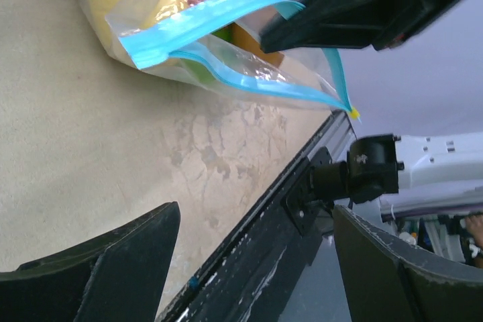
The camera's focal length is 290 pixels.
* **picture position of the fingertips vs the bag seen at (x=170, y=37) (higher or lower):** Lower
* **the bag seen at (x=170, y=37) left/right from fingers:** Left: 39 mm
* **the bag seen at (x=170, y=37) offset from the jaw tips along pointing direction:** 52 mm
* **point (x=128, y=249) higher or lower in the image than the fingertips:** Lower
